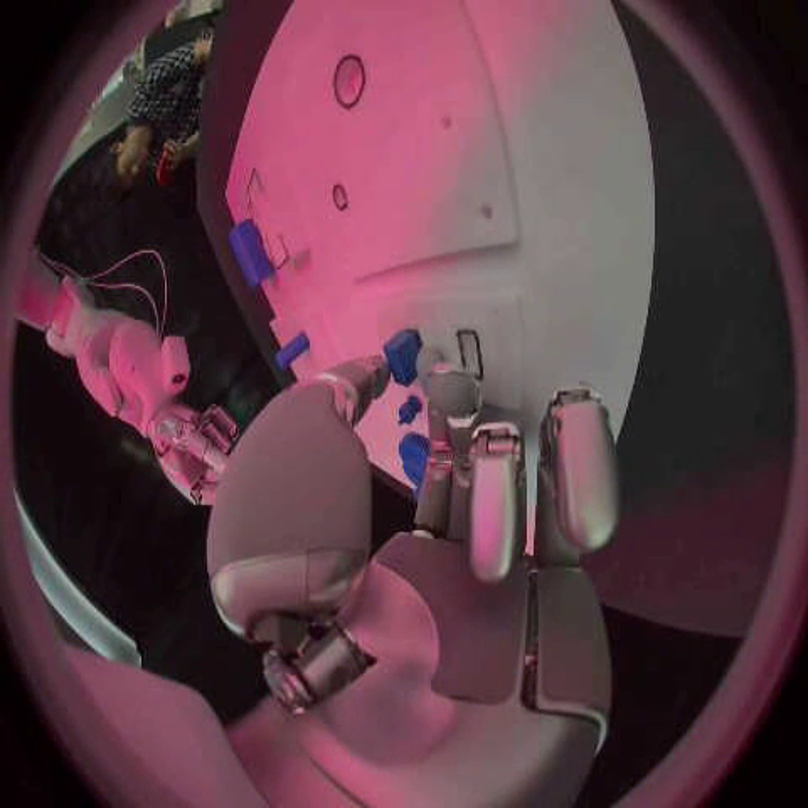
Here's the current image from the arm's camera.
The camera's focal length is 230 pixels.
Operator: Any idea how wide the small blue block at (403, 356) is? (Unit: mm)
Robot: I'd say 19 mm.
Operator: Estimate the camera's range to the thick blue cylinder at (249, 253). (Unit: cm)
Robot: That's 18.8 cm.
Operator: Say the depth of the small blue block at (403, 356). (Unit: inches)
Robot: The small blue block at (403, 356) sits about 4.9 in away.
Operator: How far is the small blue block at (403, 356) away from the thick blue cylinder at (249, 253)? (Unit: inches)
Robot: Estimated: 8.2 in.
